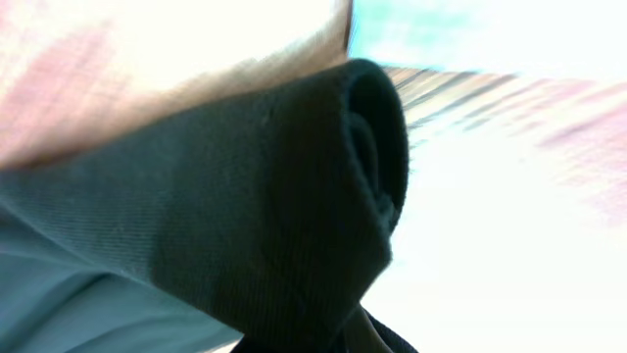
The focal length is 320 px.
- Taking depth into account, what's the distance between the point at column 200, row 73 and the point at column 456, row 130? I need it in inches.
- Roughly 4.2 in.
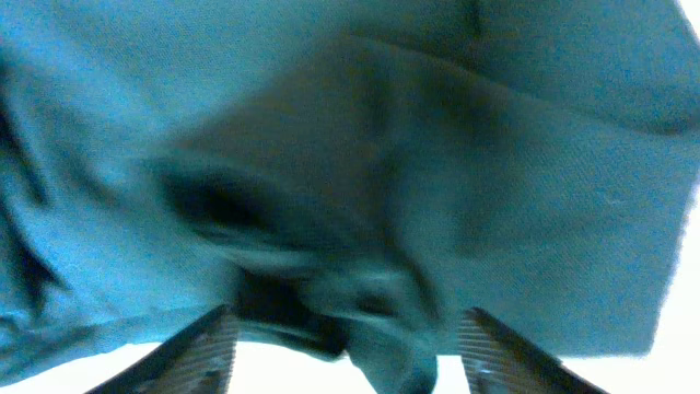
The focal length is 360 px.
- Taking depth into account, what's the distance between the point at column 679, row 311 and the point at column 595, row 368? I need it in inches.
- Roughly 1.8 in.
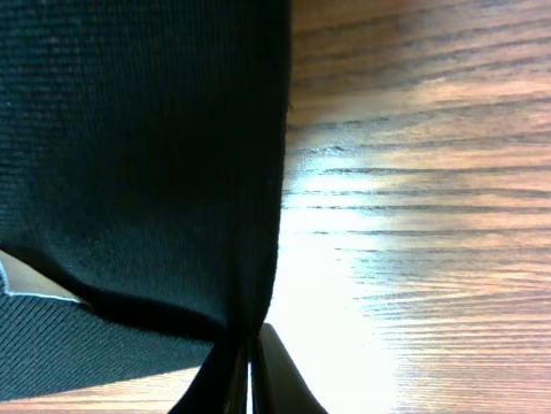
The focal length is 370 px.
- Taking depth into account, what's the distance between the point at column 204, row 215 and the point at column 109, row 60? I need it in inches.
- Roughly 1.9 in.
